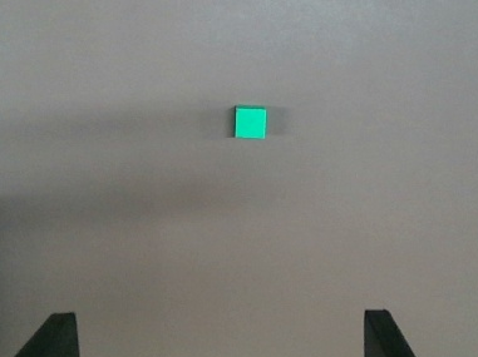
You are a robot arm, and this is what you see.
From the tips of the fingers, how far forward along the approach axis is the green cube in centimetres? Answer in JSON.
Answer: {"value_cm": 41.2}
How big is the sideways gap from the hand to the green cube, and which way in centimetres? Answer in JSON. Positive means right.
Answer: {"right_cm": 0.9}
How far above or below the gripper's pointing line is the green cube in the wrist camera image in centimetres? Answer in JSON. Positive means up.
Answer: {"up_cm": 3.4}
